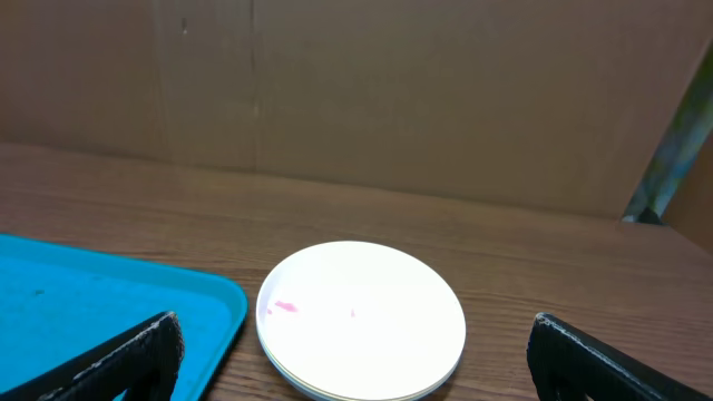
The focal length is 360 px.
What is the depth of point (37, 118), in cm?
62.5
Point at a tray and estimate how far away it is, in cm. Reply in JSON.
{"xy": [78, 294], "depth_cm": 33.2}
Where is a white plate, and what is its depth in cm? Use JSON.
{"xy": [360, 312], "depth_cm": 33.7}
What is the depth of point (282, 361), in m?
0.27
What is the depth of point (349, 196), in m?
0.60
